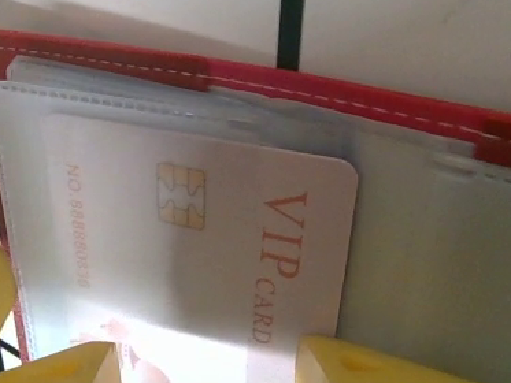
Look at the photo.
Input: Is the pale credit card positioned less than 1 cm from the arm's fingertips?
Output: No.
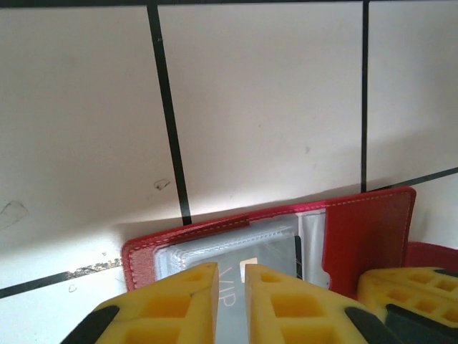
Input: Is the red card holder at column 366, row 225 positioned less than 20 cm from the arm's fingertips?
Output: Yes.
